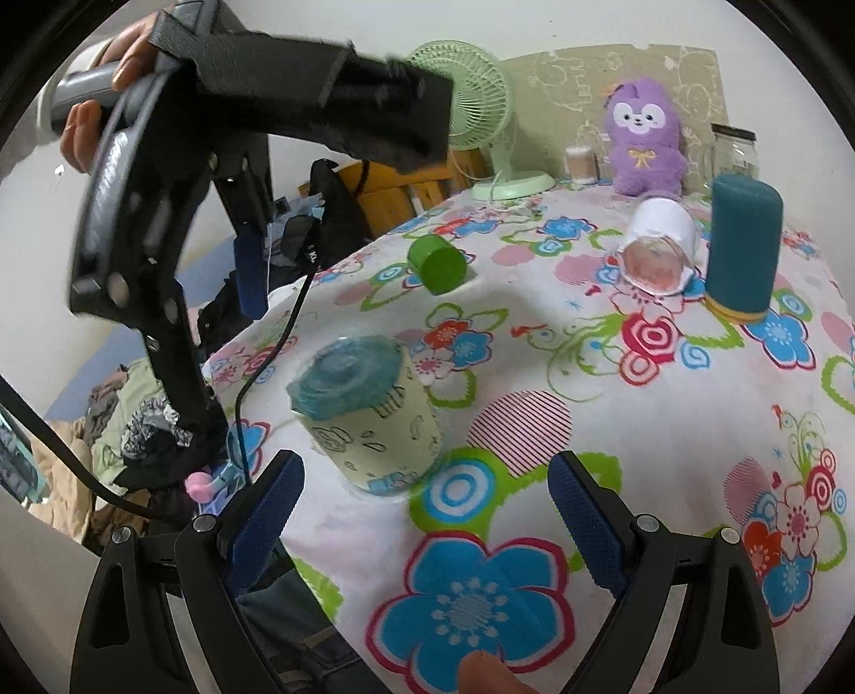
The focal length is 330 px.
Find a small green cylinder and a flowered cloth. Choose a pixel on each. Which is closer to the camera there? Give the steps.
Small green cylinder: at (437, 265), depth ≈ 30.5 cm
Flowered cloth: at (615, 427), depth ≈ 15.7 cm
Depths: 15.7 < 30.5
Answer: flowered cloth
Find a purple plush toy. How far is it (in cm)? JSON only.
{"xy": [644, 139], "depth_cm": 32.5}
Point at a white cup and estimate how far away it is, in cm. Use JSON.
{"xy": [663, 249], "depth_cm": 19.1}
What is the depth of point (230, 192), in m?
0.123
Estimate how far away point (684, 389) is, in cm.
15.3
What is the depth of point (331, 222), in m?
0.974
